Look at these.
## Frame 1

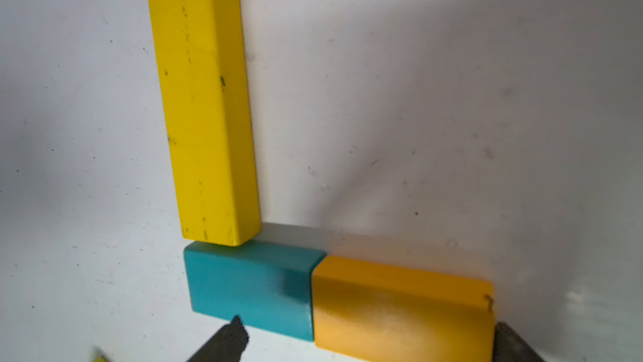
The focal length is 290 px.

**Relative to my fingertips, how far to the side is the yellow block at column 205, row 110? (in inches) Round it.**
2 to the left

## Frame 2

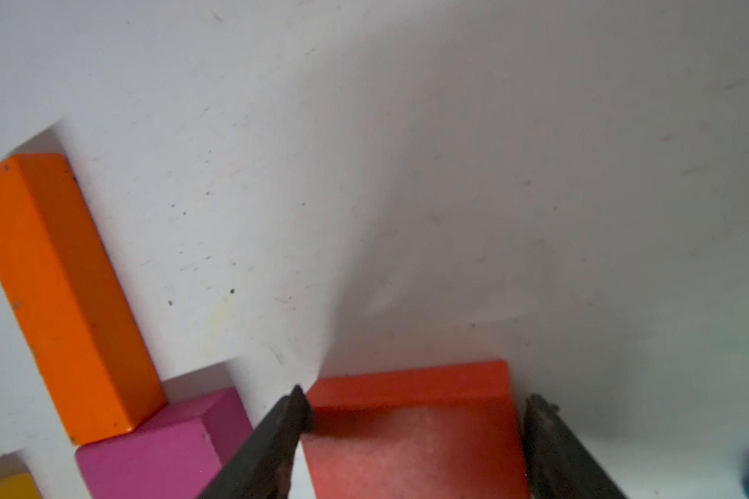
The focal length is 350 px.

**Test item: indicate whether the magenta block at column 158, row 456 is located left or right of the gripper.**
left

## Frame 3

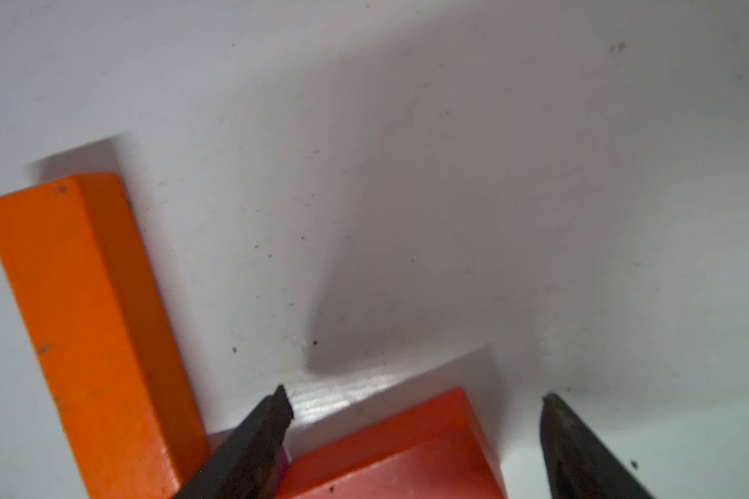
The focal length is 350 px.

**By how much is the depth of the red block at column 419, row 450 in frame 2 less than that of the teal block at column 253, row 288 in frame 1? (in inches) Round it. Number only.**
1

